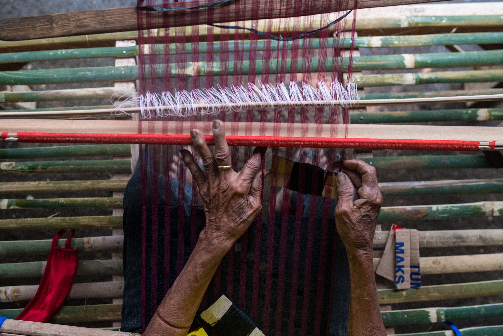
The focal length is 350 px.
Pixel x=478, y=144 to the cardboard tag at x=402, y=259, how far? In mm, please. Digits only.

263

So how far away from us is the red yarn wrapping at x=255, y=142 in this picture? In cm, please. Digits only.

46.3

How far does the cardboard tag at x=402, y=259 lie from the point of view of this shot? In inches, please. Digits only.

25.1

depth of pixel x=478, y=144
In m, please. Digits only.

0.466

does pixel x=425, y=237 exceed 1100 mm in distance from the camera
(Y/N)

N

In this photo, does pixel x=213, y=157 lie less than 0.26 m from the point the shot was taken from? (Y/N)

N

